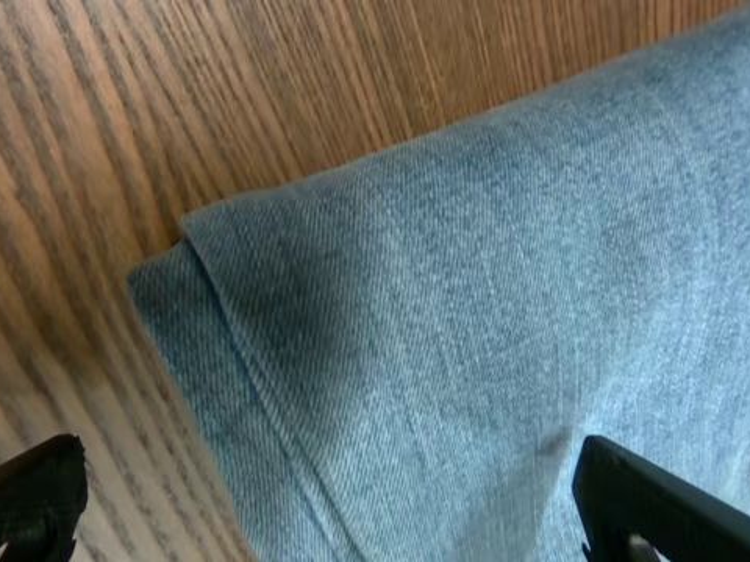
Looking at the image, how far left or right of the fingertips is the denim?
right by 1.8 centimetres

